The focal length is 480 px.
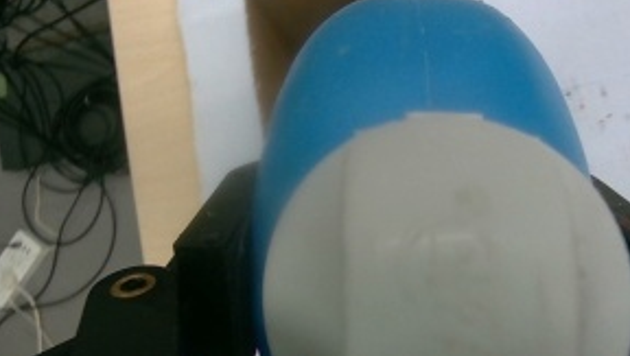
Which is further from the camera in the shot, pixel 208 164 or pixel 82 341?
pixel 208 164

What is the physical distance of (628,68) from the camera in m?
0.410

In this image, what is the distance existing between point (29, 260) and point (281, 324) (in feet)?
4.168

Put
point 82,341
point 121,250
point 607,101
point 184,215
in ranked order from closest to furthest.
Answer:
point 82,341, point 607,101, point 184,215, point 121,250

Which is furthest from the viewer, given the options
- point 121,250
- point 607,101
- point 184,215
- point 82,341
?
point 121,250

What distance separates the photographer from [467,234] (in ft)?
0.182

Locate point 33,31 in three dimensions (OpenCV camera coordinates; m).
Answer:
(-0.679, -0.357, 1.194)

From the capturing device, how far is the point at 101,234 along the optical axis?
1107 millimetres

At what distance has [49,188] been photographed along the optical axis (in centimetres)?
114.1

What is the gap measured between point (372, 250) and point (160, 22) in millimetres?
520

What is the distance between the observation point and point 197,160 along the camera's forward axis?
48.6 centimetres

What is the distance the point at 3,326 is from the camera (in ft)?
3.785

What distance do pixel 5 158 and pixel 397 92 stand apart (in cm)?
130.7

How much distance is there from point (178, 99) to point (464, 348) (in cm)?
48.9

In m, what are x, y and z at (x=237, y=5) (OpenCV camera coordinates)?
(-0.079, -0.179, 0.492)

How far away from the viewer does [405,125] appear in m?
0.068

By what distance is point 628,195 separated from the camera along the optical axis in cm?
40.6

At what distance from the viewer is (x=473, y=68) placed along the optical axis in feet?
0.241

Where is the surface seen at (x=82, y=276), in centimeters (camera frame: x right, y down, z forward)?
(-51.8, 21.9, 111.3)

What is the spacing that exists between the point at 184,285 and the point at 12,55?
4.446ft

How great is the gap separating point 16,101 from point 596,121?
1.221 meters

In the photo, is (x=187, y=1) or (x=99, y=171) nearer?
(x=187, y=1)

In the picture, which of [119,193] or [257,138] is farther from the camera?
[119,193]
